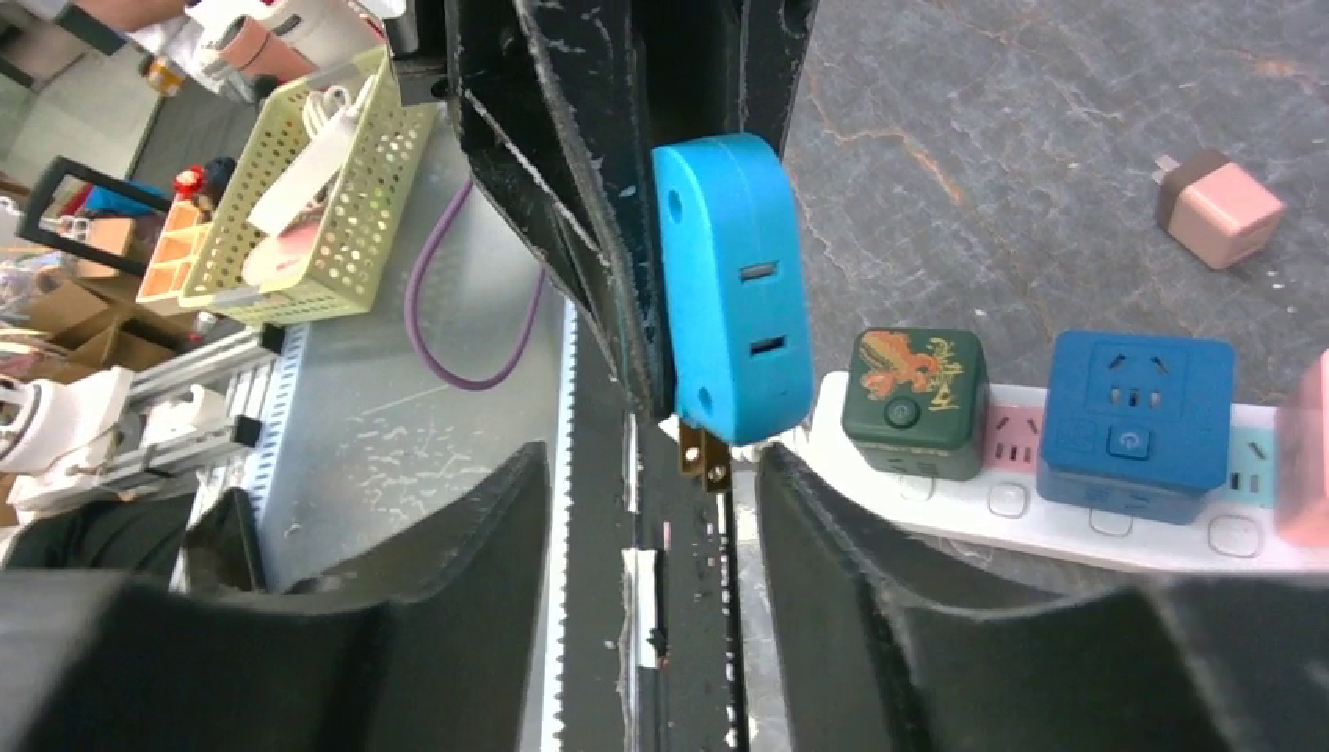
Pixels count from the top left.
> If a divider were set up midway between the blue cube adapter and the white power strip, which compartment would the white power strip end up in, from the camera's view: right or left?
right
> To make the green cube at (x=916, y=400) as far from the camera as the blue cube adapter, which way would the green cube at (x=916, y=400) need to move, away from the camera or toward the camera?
toward the camera
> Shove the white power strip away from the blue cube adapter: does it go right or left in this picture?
right
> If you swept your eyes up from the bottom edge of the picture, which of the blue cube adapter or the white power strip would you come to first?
the white power strip
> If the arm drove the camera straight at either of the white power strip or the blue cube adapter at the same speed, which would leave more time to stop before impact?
the white power strip
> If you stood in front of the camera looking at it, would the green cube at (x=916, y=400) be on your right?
no
